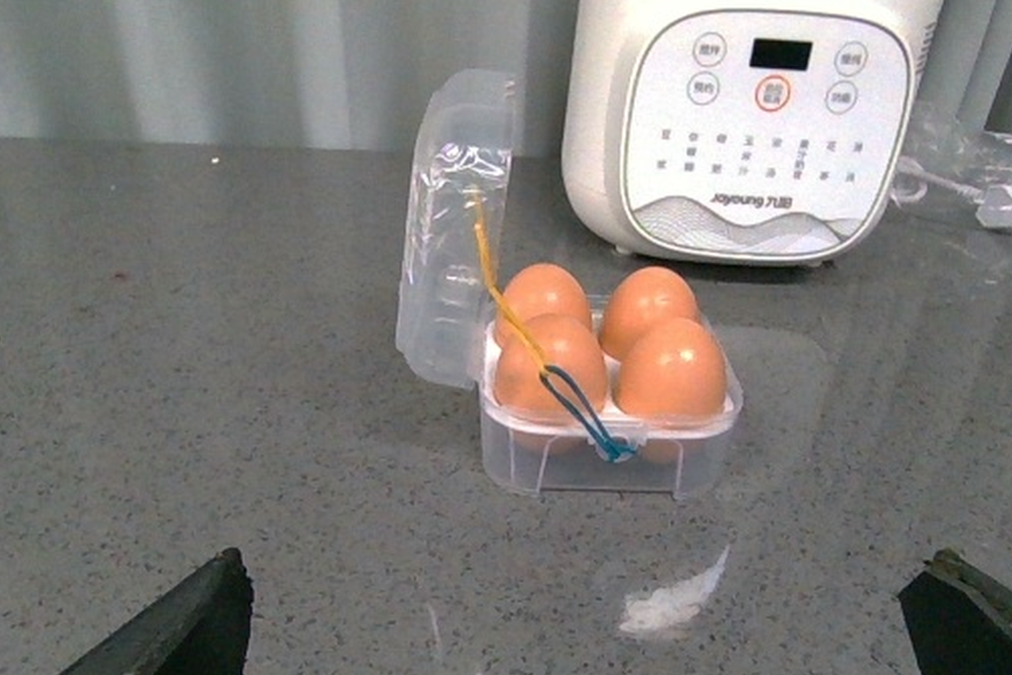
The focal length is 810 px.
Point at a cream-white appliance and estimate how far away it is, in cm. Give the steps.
Position in the image: (752, 45)
Endpoints: (570, 88), (916, 88)
Size in the image = 916 - 570 = 346 px
Actual size ≈ 19.1 cm
Distance from the camera = focal length · actual size / size in the image = 810 · 19.1 / 346 = 44.7 cm
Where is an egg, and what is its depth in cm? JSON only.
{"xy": [653, 296], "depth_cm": 33.3}
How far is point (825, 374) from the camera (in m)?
0.404
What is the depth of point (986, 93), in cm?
67.8
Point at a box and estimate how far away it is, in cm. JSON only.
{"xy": [469, 126], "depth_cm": 25.5}
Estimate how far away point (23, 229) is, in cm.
52.4
